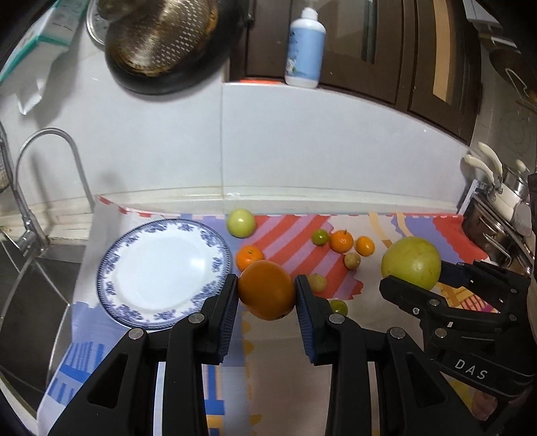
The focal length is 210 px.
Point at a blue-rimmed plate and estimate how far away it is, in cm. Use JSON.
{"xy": [161, 268], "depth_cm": 27.7}
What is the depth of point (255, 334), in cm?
21.8
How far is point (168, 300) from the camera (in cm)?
23.8
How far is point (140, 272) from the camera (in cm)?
26.5
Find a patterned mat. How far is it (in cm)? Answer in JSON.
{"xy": [302, 241], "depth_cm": 35.1}
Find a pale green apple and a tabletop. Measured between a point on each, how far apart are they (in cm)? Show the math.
Pale green apple: pixel (241, 222), depth ≈ 33.1 cm
Tabletop: pixel (285, 369), depth ≈ 18.5 cm
Offset in the image plane ≈ 17.3 cm
Depth offset = 33.1 − 18.5 = 14.6 cm
Distance = √(offset in the image plane² + depth offset²) = √(17.3² + 14.6²) = 22.6 cm
